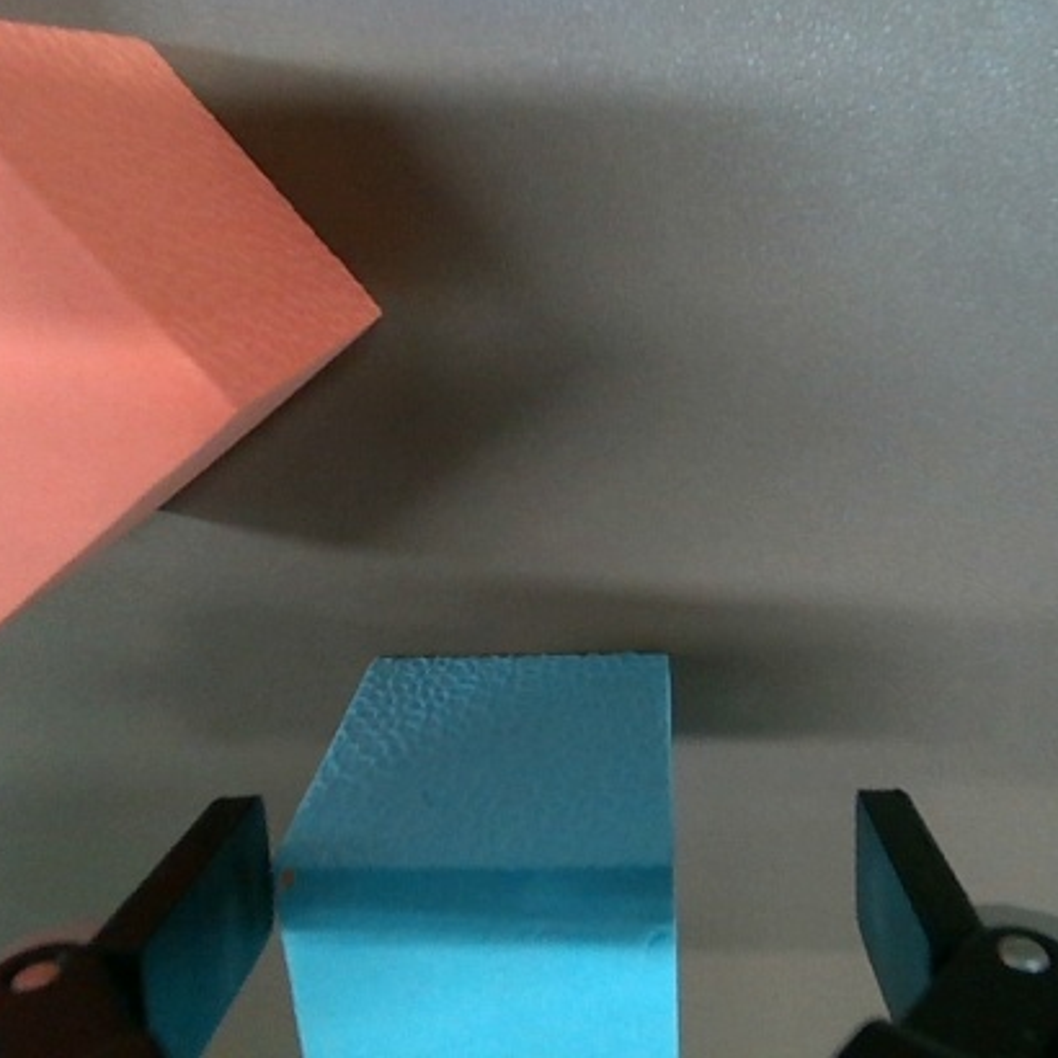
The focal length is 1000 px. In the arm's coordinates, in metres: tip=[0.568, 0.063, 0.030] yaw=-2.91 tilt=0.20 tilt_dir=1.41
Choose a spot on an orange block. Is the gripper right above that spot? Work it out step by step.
Orange block: pixel (60, 295)
Spot straight below the gripper: (564, 806)
Offset right in the image: about -0.054 m
Offset up in the image: about 0.088 m
Image right, in the arm's axes = (cos(yaw), sin(yaw)) = (cos(-2.91), sin(-2.91)) = (-0.973, -0.230)
Image up, in the arm's axes = (-sin(yaw), cos(yaw)) = (0.230, -0.973)
Move = offset right * image right + offset up * image up = -0.054 * (-0.973, -0.230) + 0.088 * (0.230, -0.973) = (0.073, -0.073) m
Target = tip + move = (0.568, 0.063) + (0.073, -0.073) = (0.641, -0.010) m
Distance to move = sqrt(0.073^2 + (-0.073)^2) = 0.103 m
Lined up (within 0.02 m)? 0.103 >= 0.02, so no
